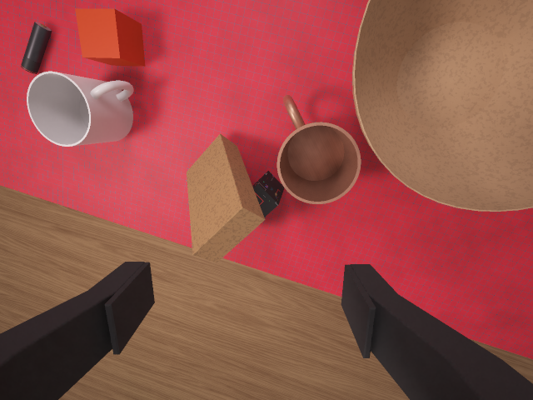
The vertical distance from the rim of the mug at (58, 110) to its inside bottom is 7.2 cm.
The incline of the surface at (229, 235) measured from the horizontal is 34°.
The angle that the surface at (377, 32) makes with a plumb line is 33°.
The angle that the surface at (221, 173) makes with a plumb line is 34°.
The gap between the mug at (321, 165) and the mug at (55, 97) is 19.4 cm.
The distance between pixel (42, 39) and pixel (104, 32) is 12.8 cm.
